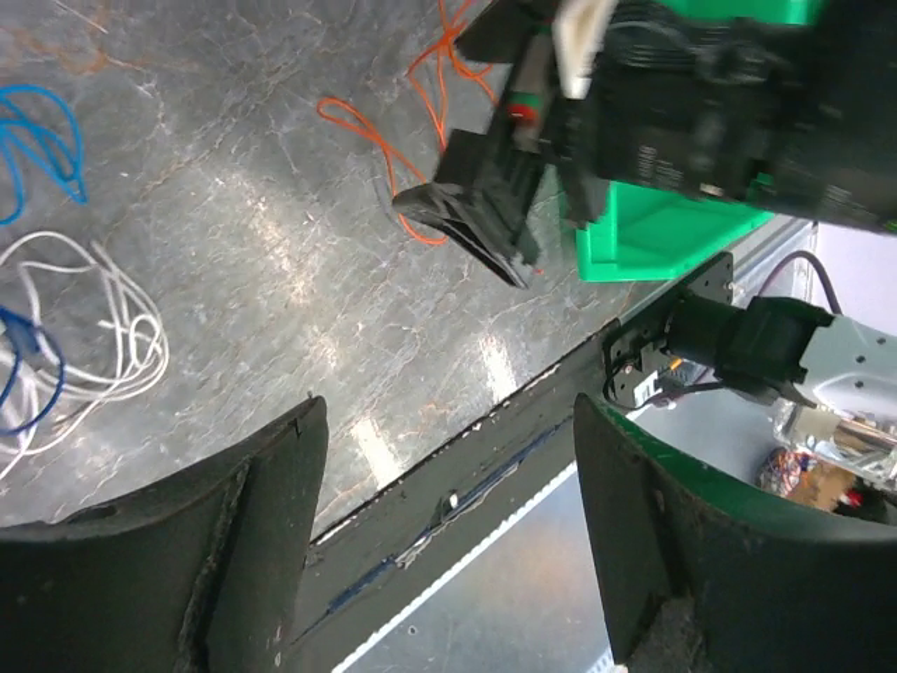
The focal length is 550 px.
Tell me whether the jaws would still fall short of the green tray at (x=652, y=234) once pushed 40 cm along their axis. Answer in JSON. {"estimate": false}
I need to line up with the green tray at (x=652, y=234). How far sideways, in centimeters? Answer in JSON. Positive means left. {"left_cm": -17}
